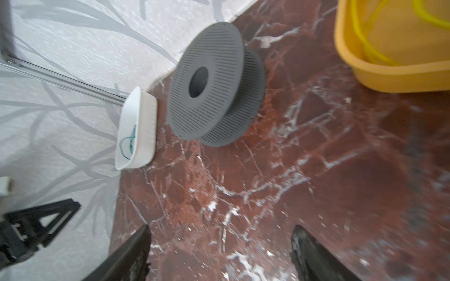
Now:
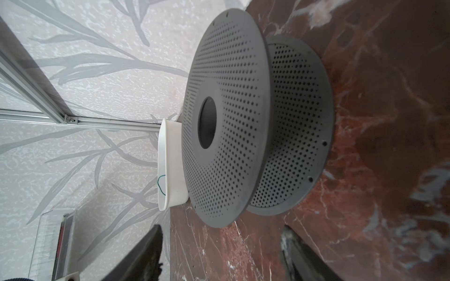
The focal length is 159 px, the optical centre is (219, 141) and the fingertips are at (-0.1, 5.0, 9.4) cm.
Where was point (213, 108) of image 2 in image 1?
[205, 73]
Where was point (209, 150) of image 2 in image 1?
[197, 98]
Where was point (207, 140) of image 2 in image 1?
[194, 94]
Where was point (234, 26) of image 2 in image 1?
[228, 31]
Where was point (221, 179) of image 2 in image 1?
[204, 114]
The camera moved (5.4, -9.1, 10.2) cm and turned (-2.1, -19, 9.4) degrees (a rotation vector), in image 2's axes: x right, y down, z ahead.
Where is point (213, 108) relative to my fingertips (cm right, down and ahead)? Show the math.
In image 1: (205, 73)
Lens distortion: small, but non-square pixels can throw off triangulation
Depth by eye ≈ 17.6 cm
Right of the camera ≈ -0.6 cm
Down from the camera ≈ -3.5 cm
From the fingertips = (right, down, depth) − fingertips = (-0.6, -3.5, 17.6) − (-0.1, 5.0, 9.4) = (-0.5, -8.5, 8.2) cm
Between the fingers? no
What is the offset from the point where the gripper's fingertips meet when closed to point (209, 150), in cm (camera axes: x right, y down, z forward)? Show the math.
In image 1: (197, 98)
Lens distortion: small
Corrected for the turn = (197, 98) rotated by (2.1, 19, -9.4) degrees = (243, 91)
Disparity in y = 91 − 150 = -59 px
Pixels from centre = 91 − 141 = -50 px
Depth = (focal length × move down − pixels from centre × move ahead) ÷ disparity = (159 × (-9.1) − (-50) × 10.2) ÷ (-59) = (-1446.9 − (-510)) ÷ (-59) = -936.9 ÷ (-59) = 15.9 cm
Right of the camera = (x − centre x) × depth ÷ focal length = (209 − 219) × 15.9 ÷ 159 = -1.0 cm
Down from the camera = (y − centre y) × depth ÷ focal length = (150 − 141) × 15.9 ÷ 159 = 0.9 cm
From the fingertips = (right, down, depth) − fingertips = (-1.0, 0.9, 15.9) − (-0.1, 5.0, 9.4) = (-0.9, -4.1, 6.5) cm
Between the fingers? no
